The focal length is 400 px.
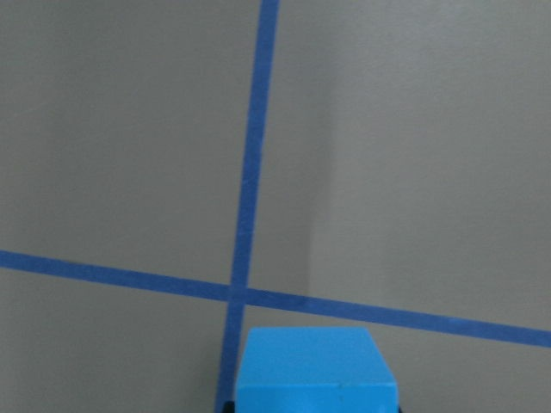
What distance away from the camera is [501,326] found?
232 millimetres

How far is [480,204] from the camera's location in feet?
0.74

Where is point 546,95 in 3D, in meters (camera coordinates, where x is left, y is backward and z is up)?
(-0.149, -0.218, 0.060)

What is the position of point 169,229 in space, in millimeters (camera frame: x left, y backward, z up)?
(60, -225, -14)

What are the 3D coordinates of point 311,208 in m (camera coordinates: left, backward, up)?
(-0.020, -0.224, -0.002)

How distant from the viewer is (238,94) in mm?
217

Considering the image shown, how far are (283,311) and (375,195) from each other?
8.5 centimetres

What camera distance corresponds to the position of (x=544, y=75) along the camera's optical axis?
0.713 ft

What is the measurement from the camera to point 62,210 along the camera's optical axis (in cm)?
22.4

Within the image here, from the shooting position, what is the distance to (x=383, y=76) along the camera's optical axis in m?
0.22

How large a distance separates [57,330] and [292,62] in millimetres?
204

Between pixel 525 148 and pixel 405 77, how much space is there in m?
0.08

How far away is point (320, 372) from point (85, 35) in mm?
206

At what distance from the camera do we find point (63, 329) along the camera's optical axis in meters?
0.23

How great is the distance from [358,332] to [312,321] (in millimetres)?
75

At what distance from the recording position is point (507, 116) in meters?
0.22

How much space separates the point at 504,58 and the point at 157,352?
25.6cm

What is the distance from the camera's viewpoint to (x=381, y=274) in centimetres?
22.8
